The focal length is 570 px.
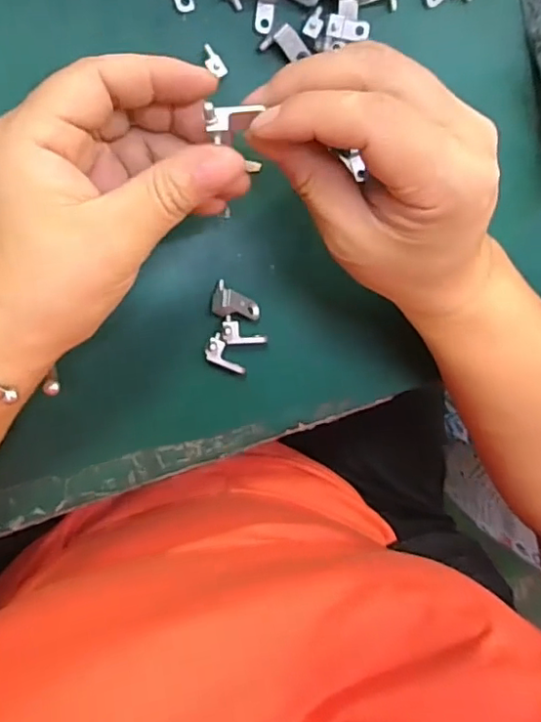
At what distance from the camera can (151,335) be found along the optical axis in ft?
0.94

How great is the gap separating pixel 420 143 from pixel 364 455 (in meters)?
0.34

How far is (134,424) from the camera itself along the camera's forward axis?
286 millimetres

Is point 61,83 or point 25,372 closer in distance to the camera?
point 61,83

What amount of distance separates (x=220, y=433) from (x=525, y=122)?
9.10 inches

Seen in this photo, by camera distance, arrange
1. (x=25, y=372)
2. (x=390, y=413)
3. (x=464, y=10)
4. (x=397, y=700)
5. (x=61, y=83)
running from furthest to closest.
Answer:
(x=390, y=413)
(x=464, y=10)
(x=397, y=700)
(x=25, y=372)
(x=61, y=83)

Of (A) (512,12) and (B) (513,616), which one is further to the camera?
(A) (512,12)

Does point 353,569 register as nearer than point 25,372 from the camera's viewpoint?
No

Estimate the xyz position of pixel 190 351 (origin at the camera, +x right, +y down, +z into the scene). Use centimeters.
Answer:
(-4.1, -0.6, 28.8)

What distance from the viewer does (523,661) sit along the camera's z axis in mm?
228

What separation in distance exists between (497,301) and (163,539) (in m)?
0.20

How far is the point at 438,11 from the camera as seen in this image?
0.29m

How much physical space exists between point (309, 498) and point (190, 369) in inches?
5.01

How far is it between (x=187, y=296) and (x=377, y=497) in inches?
10.45

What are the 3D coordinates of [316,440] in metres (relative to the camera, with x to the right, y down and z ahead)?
(0.037, 0.063, 0.482)

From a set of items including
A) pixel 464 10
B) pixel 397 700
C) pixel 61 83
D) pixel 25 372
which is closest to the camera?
pixel 61 83

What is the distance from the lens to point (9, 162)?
0.17 metres

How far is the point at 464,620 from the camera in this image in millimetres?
243

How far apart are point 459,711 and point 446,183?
0.18 metres

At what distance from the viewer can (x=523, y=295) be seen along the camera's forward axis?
262 millimetres

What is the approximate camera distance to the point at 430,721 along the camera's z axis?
214 millimetres

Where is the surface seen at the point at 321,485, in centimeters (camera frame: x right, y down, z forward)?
(3.2, 7.8, 38.2)

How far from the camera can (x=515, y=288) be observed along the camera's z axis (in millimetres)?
256
